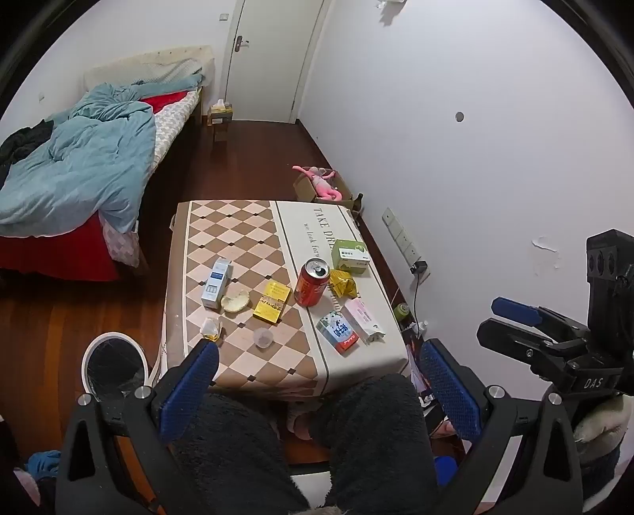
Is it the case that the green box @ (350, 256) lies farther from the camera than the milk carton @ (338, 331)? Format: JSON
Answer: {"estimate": true}
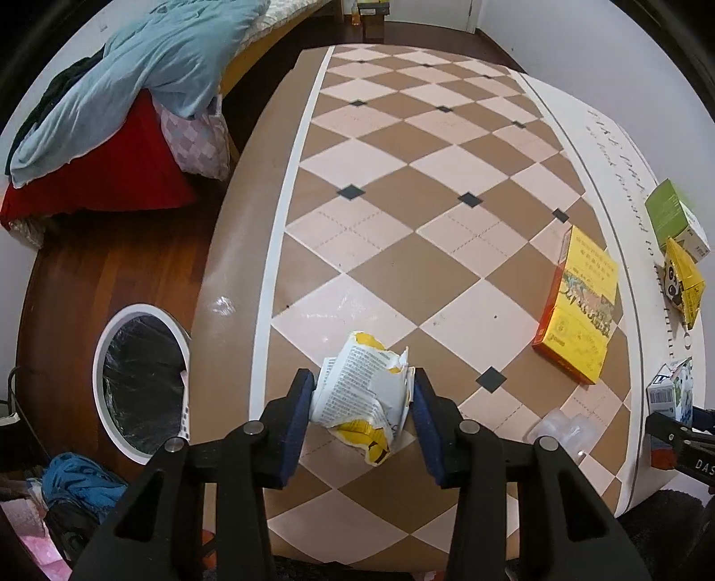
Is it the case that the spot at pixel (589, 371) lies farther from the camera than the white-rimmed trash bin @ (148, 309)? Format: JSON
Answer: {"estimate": false}
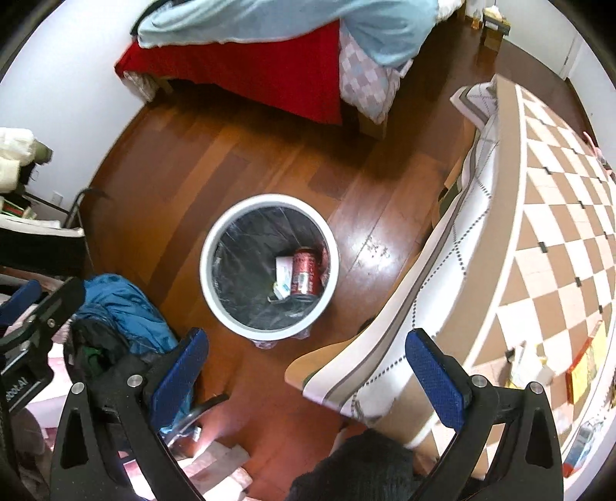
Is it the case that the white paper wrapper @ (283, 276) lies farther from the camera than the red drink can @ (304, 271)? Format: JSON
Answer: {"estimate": true}
